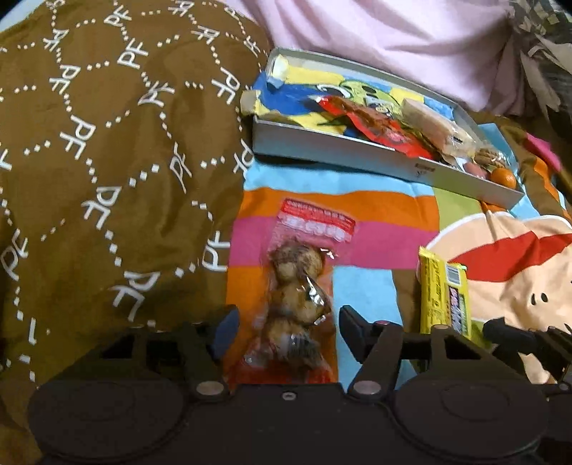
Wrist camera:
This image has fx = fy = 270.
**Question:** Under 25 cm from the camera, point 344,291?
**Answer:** Yes.

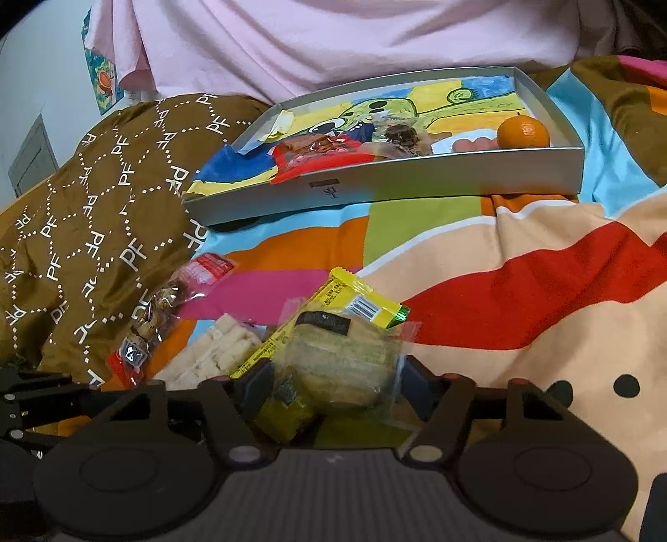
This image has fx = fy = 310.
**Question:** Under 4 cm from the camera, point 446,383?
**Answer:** No.

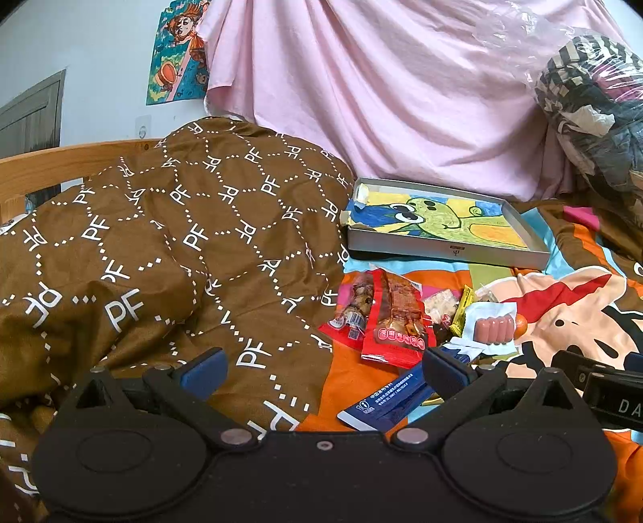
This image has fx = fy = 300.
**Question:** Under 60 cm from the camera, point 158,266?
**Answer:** Yes.

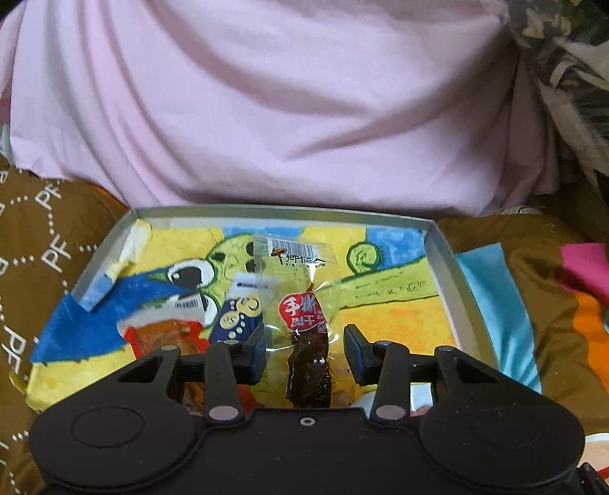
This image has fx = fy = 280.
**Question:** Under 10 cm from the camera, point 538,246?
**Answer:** No.

